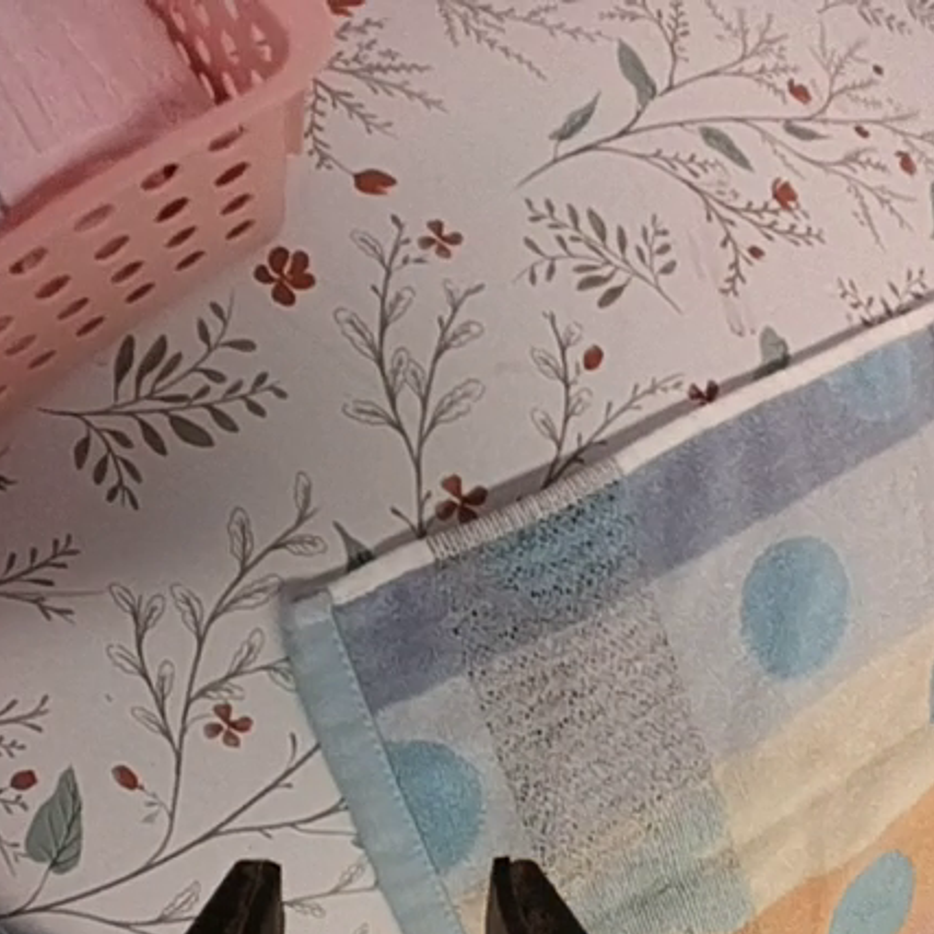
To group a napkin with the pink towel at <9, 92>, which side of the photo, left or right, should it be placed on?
left

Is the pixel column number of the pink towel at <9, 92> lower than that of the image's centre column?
yes

